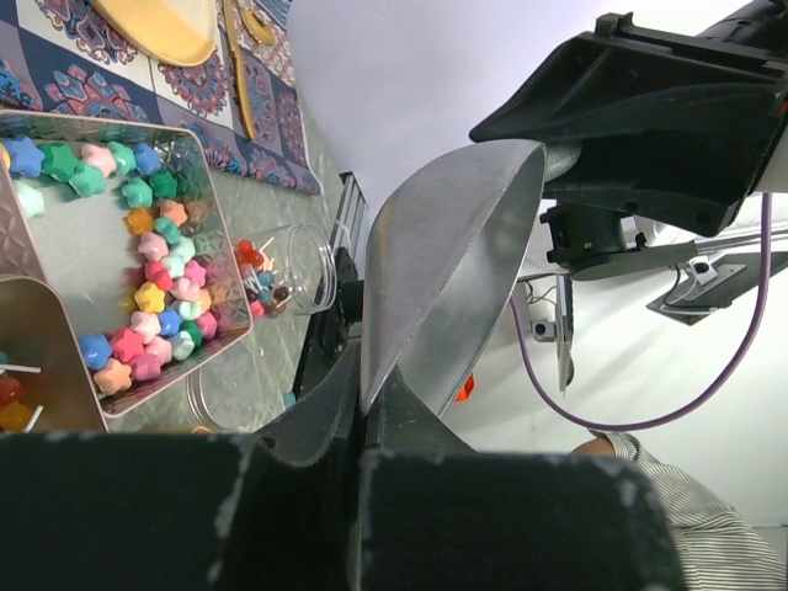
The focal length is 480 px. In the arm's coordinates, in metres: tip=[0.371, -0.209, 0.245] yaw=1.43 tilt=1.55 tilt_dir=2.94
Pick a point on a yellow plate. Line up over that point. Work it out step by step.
Yellow plate: pixel (174, 31)
Spot straight below the gripper: left of the picture
Gap right in the picture ≈ 0.004 m
Gap up in the picture ≈ 0.381 m
Picture right, in the arm's axes = (cos(yaw), sin(yaw)) = (cos(1.43), sin(1.43)) = (0.140, 0.990)
Picture up, in the arm's axes = (-sin(yaw), cos(yaw)) = (-0.990, 0.140)
Move = gap right × picture right + gap up × picture up = 0.004 × (0.140, 0.990) + 0.381 × (-0.990, 0.140) = (-0.377, 0.057) m
Target = tip + move = (0.371, -0.209) + (-0.377, 0.057) = (-0.006, -0.152) m
Length of the move = √((-0.377)² + 0.057²) = 0.381 m
Already lined up (within 0.02 m)? 0.381 ≥ 0.02, so no
